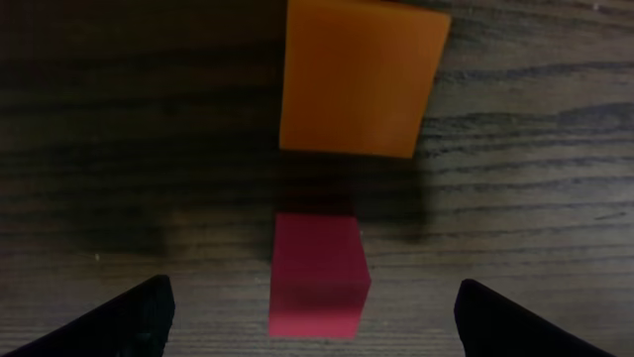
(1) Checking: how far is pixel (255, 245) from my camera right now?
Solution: From the lens, pixel (255, 245) is about 4 in away.
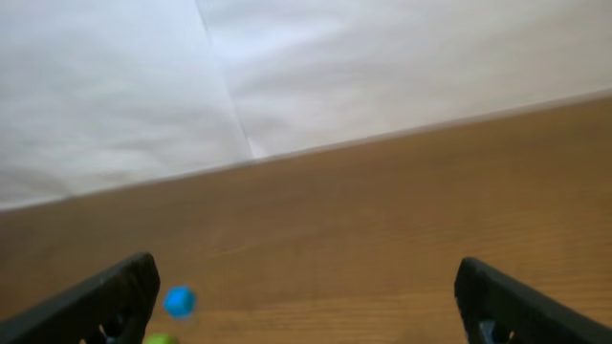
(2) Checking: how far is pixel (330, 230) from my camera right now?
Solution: From the lens, pixel (330, 230) is about 17 in away.
